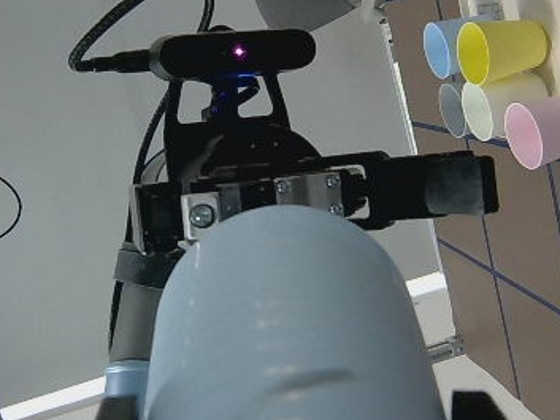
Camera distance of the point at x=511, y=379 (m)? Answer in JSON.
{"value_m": 1.331}
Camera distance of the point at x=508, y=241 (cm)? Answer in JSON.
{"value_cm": 116.4}
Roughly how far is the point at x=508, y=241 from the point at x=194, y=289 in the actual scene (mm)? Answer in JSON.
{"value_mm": 1070}
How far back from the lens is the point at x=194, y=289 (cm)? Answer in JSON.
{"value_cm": 16.0}
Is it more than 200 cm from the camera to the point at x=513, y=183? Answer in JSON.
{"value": false}
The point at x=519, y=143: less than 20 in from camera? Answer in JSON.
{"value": false}
